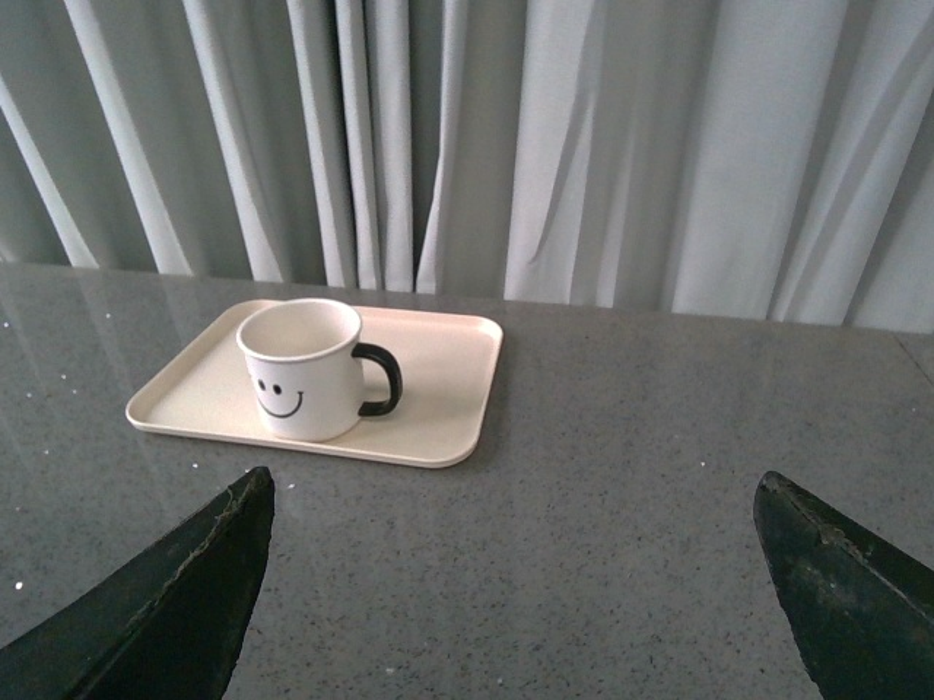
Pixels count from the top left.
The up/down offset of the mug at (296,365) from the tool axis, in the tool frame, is 14.6 centimeters down.
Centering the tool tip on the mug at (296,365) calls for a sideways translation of 13.3 centimeters left.
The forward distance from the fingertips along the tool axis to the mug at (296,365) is 28.5 centimeters.
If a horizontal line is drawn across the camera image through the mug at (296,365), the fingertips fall below it.
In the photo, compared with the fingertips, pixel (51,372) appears higher.
